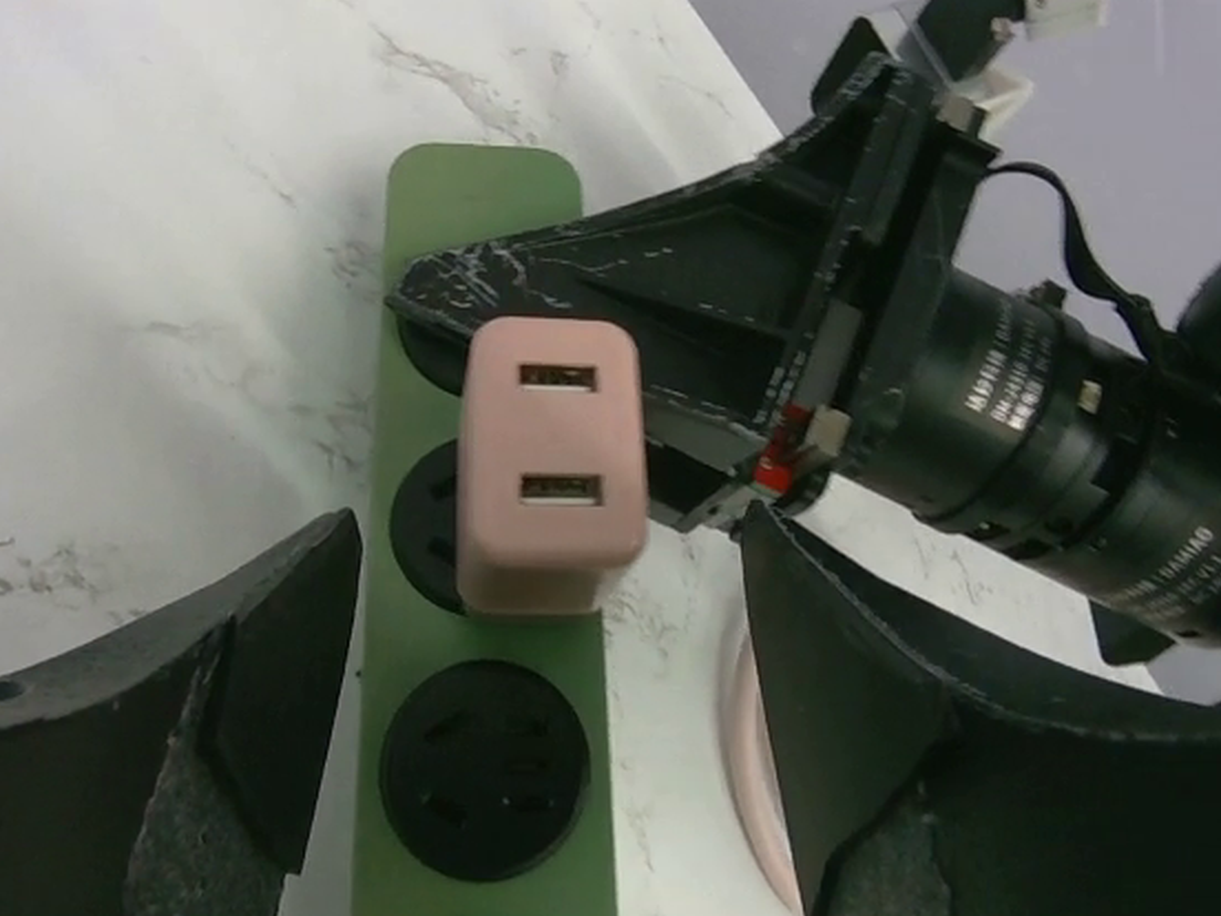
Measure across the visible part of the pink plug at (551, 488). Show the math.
True size ≈ 4.8 cm
Edge pixels: (549, 614), (555, 320)
Size in the image = √((555 − 549)² + (614 − 320)²) = 294 px
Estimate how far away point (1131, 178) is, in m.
0.395
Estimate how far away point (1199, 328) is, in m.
0.183
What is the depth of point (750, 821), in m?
0.236
